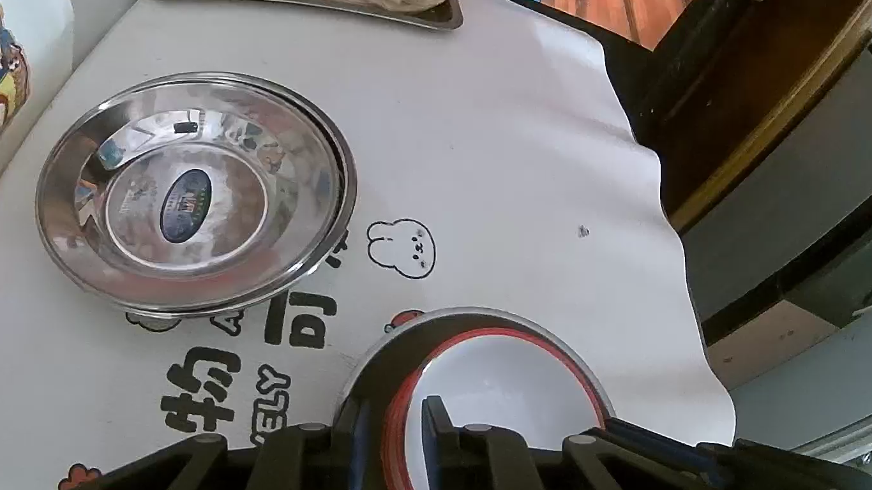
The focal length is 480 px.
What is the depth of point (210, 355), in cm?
20.9
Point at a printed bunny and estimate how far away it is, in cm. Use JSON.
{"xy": [401, 242], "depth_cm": 27.1}
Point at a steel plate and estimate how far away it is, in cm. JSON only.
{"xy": [194, 201], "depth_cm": 23.6}
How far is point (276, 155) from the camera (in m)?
0.255
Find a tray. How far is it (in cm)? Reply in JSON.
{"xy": [430, 16], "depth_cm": 39.8}
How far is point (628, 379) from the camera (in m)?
0.270
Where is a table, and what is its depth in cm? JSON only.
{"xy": [519, 161], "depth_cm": 34.1}
